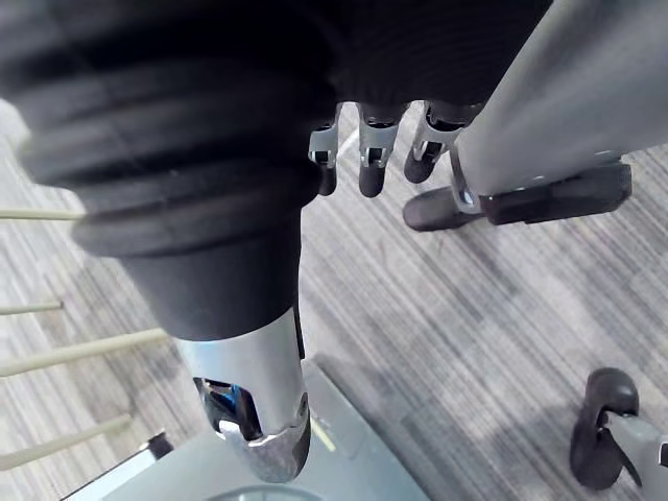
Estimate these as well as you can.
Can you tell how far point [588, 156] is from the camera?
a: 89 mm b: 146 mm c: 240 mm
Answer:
b
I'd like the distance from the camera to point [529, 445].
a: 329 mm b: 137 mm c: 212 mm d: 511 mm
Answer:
d
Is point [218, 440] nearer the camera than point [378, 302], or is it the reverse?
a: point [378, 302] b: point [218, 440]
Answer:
b
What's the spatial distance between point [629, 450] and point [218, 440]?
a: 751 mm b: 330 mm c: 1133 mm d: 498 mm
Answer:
d
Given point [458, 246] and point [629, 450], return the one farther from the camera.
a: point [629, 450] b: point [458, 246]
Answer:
b
